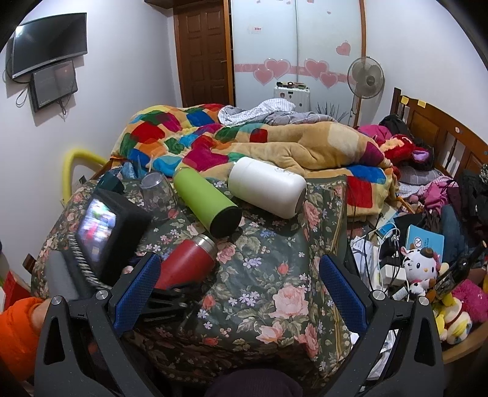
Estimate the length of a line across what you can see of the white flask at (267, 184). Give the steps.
Physical size ~ 8.0 cm
Endpoints: (257, 206), (276, 166)
Size in the image = sqrt((276 - 257)**2 + (206 - 166)**2) = 44 px
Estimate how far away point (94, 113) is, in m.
1.16
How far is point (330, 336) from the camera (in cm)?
26.1
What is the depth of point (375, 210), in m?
0.53
